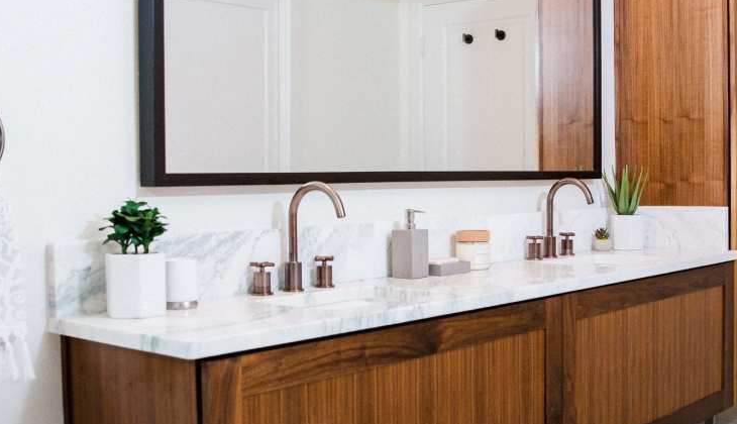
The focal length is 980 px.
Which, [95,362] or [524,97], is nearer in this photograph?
[95,362]

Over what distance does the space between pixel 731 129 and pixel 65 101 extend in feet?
7.61

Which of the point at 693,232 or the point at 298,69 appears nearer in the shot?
the point at 298,69

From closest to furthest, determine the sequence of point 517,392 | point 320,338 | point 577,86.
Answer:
point 320,338 → point 517,392 → point 577,86

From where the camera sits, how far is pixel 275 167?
2.31 meters

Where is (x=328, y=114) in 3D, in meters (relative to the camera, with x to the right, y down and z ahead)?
(-0.10, -0.24, 2.46)

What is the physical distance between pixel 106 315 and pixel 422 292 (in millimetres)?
675

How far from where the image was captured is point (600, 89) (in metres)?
3.48

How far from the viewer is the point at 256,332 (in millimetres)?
1667

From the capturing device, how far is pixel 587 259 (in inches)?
120

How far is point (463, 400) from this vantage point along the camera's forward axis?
6.89 feet

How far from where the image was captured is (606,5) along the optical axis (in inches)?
141

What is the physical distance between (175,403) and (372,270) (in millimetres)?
967

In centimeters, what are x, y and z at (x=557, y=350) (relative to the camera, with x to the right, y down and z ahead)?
(47, 34, 238)

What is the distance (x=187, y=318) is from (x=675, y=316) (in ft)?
5.44

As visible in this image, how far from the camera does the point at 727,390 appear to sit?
10.6 ft

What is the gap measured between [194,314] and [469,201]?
3.97 feet

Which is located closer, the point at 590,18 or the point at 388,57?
the point at 388,57

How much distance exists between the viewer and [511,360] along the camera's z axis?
224cm

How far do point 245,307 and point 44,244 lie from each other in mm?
404

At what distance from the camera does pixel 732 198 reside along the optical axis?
337 cm

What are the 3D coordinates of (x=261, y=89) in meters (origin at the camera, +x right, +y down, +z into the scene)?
(-0.24, -0.28, 2.29)

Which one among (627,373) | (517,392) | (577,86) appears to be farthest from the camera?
(577,86)
